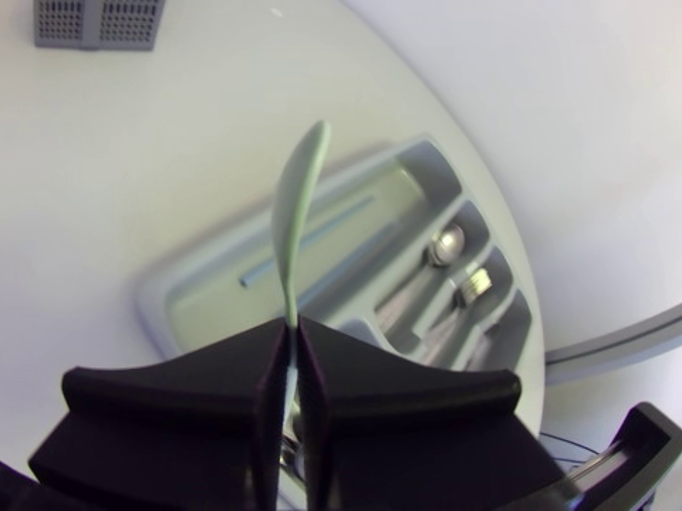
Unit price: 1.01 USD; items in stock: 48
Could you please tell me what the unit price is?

The unit price is 1.01 USD.

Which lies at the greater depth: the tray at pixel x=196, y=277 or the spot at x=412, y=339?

spot at x=412, y=339

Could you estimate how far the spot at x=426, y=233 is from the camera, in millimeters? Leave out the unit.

290

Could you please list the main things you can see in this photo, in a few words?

Gripper, pale green spoon, cutlery tray, metal cutlery, blue straw, grey perforated basket, table

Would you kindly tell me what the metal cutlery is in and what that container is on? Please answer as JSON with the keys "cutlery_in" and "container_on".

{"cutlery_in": "grey cutlery tray", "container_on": "white table"}

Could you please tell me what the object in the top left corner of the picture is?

It is a grey plastic object with rows of small holes, which looks like part of a basket.

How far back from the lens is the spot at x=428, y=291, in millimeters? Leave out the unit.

331

